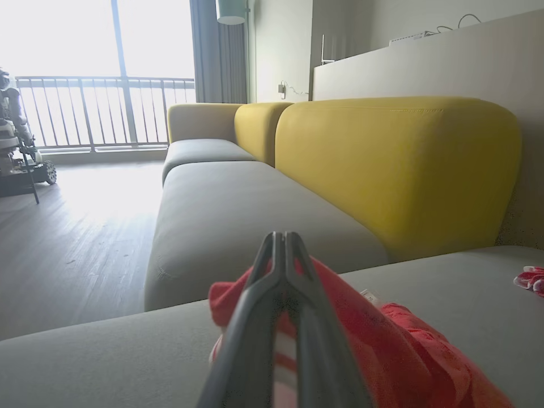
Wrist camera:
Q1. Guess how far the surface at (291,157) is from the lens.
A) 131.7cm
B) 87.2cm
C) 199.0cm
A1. A

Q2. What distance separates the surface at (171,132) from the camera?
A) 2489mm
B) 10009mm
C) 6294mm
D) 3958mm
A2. A

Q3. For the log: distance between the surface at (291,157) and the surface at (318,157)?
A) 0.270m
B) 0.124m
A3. A

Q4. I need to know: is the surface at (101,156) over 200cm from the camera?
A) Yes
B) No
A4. A

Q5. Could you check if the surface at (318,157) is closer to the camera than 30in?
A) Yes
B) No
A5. B

